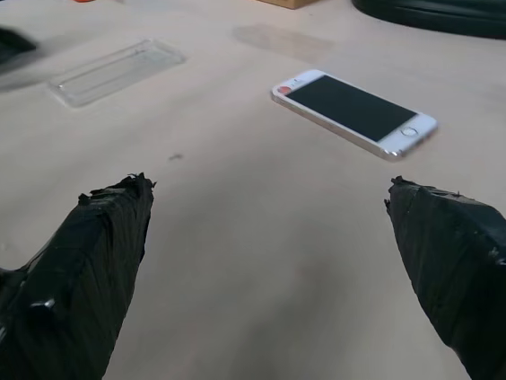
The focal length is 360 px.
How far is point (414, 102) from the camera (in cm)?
26.1
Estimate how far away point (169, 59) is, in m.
0.36
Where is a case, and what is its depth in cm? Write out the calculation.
Position in the image: (116, 70)
Edge pixels: (57, 97), (171, 47)
Apparent size = sqrt((171 - 57)^2 + (97 - 47)^2) = 124 px
Real size ≈ 12.8 cm
Distance = focal length * real size / apparent size = 360 * 12.8 / 124 = 37.2 cm
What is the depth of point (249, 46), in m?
0.37
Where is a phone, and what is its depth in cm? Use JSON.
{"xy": [353, 112], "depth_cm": 25.4}
